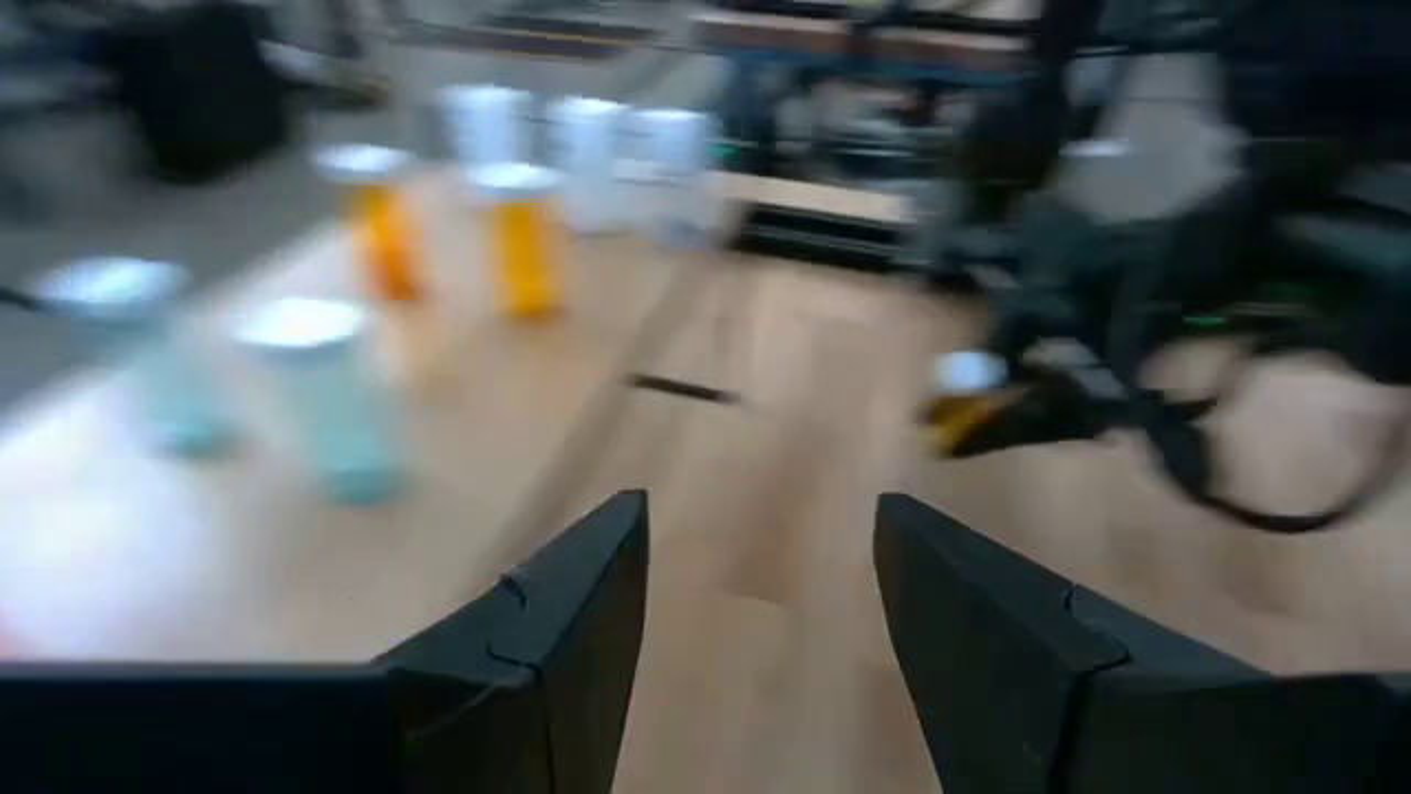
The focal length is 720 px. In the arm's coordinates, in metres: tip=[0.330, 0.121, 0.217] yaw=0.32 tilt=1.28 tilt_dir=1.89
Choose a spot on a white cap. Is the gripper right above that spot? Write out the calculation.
White cap: at (111, 287)
Spot straight below the gripper: (755, 790)
Error right in the picture ≈ -0.185 m
Error up in the picture ≈ 0.108 m
Picture right, in the arm's axes = (cos(yaw), sin(yaw)) = (cos(0.32), sin(0.32)) = (0.949, 0.315)
Picture up, in the arm's axes = (-sin(yaw), cos(yaw)) = (-0.315, 0.949)
Move = error right · picture right + error up · picture up = -0.185 · (0.949, 0.315) + 0.108 · (-0.315, 0.949) = (-0.210, 0.044) m
Goal = tip + move = (0.330, 0.121) + (-0.210, 0.044) = (0.120, 0.165) m
Distance to move = √((-0.210)² + 0.044²) = 0.215 m
Lined up (within 0.02 m)? 0.215 ≥ 0.02, so no
